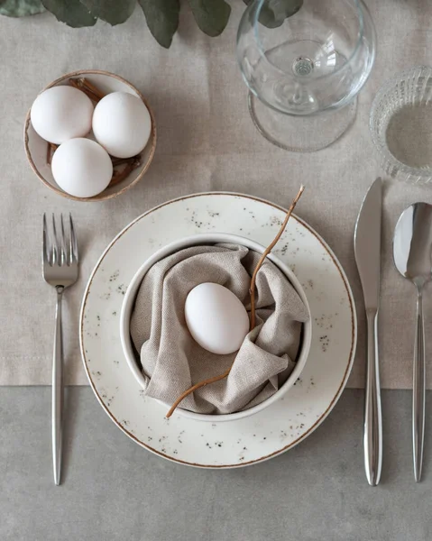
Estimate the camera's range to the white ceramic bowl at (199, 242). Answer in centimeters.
Approximately 69.3 cm
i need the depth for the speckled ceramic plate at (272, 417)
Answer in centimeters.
Approximately 71.0 cm
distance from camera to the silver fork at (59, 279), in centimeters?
Approximately 75.3 cm
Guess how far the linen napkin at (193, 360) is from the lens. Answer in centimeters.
Approximately 67.6 cm
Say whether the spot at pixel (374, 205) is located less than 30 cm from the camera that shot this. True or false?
False
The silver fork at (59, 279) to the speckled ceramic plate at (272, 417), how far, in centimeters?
Approximately 20.0 cm
